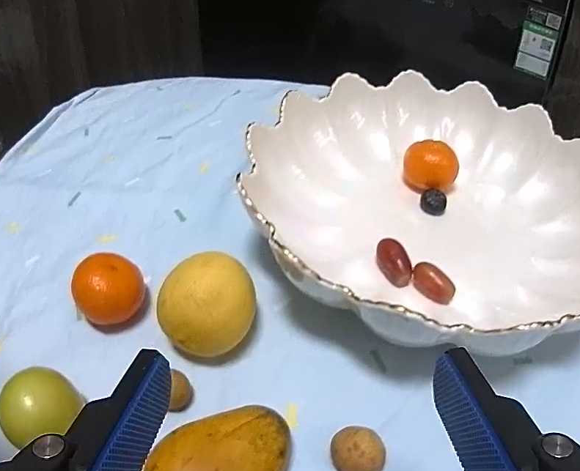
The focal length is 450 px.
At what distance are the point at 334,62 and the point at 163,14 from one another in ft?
1.099

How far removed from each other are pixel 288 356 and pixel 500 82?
45.1cm

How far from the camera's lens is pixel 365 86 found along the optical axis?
1.252 ft

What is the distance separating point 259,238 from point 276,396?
4.95 inches

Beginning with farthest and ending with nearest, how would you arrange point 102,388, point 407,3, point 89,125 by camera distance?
1. point 407,3
2. point 89,125
3. point 102,388

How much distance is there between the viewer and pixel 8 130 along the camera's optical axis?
0.576m

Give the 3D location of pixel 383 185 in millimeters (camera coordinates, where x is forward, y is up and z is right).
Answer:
(364, 41, 77)

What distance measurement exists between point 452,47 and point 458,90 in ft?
0.596

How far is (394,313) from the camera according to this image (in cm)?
19.0

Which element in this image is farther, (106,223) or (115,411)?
(106,223)

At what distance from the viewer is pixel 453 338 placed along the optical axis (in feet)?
0.660

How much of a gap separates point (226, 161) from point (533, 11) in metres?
0.393

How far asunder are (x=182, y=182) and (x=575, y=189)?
1.068ft

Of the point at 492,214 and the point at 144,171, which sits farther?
the point at 144,171

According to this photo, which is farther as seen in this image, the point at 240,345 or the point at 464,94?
the point at 464,94

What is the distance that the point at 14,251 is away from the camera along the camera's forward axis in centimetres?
30.8

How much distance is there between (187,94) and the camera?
0.494m

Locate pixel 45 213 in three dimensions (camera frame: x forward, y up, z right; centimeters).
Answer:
(34.0, 1.8, -20.5)

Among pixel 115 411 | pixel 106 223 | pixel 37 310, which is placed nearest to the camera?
pixel 115 411

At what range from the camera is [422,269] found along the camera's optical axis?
27.5cm

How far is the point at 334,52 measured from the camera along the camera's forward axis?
63.0cm

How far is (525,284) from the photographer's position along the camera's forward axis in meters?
0.281

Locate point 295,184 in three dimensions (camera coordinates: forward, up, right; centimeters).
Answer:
(33.4, 3.7, 0.4)
